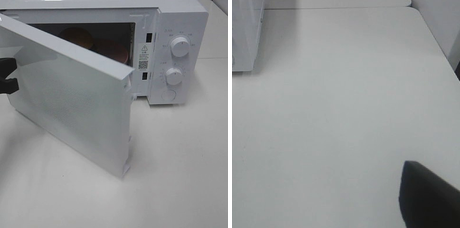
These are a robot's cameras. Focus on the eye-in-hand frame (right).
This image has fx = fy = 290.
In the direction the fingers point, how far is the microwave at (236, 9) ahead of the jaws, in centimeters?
35.5 cm.
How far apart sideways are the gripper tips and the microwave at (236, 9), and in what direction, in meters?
0.104 m left.
